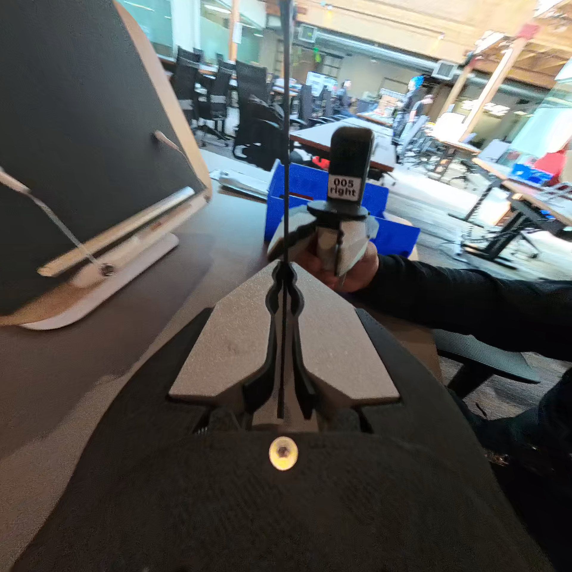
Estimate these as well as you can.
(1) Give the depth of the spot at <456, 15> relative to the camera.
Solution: 190.3 inches
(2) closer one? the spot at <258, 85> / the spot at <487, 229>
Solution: the spot at <258, 85>
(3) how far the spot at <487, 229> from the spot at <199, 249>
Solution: 171.9 inches
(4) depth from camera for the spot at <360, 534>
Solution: 1.6 inches
